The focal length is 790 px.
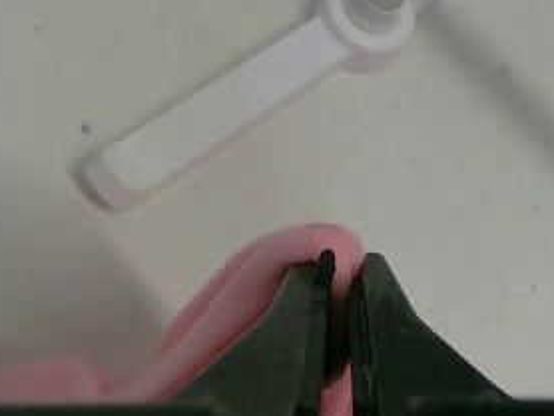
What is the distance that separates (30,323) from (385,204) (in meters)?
0.193

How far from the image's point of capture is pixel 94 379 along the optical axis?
0.365 metres

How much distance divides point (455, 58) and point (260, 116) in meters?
0.139

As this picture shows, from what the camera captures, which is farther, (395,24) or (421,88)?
(421,88)

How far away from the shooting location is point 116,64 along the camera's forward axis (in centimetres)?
42.2

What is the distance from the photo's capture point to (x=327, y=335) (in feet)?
0.346

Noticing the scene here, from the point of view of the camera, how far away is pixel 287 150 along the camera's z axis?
1.422ft

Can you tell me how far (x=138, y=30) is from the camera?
1.409 feet

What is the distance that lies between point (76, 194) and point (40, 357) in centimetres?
7.9

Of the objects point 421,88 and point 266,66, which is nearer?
point 266,66

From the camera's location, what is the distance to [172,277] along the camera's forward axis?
40.0 centimetres

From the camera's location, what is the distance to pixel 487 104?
47.4 centimetres

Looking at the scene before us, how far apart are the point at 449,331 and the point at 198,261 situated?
142mm

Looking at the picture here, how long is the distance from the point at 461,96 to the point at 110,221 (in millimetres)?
221

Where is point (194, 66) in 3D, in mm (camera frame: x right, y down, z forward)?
(-45, -78, 432)

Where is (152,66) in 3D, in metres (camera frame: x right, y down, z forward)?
(-0.067, -0.077, 0.426)

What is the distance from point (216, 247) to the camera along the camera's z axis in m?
0.409

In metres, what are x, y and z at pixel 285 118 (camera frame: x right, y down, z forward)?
(0.005, -0.051, 0.438)

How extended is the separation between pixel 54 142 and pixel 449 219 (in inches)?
8.60

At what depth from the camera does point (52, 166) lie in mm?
399
